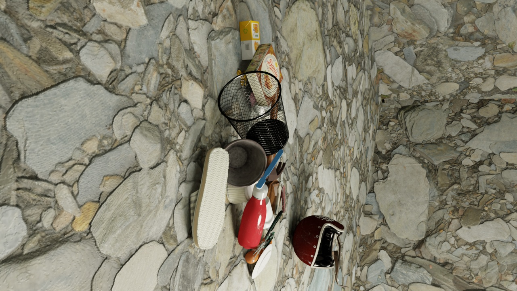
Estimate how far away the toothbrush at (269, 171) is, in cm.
109.5
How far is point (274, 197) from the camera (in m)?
1.373
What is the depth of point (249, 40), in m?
1.155
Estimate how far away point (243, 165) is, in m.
1.048
